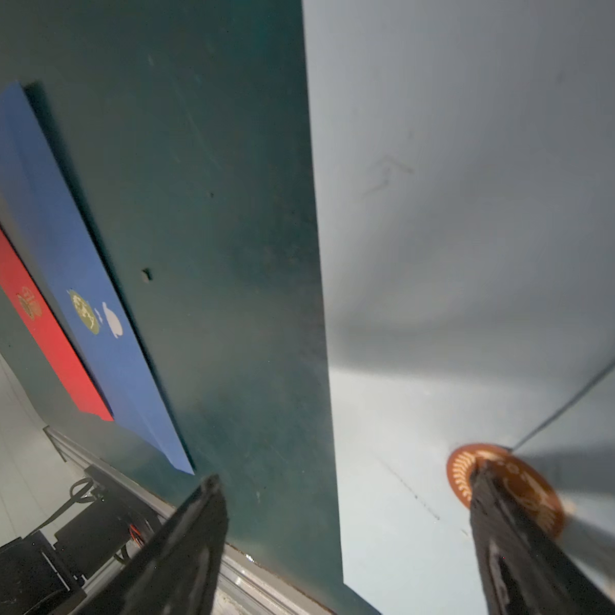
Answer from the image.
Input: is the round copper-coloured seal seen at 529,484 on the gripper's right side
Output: yep
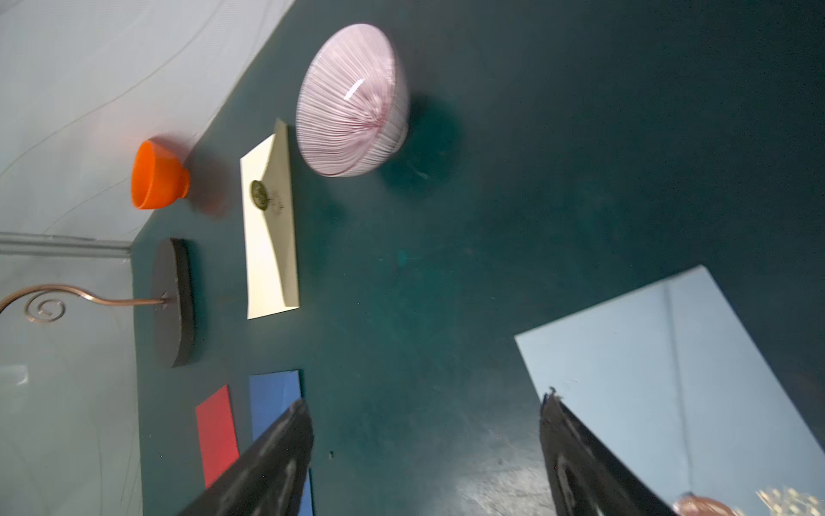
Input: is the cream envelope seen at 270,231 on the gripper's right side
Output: nope
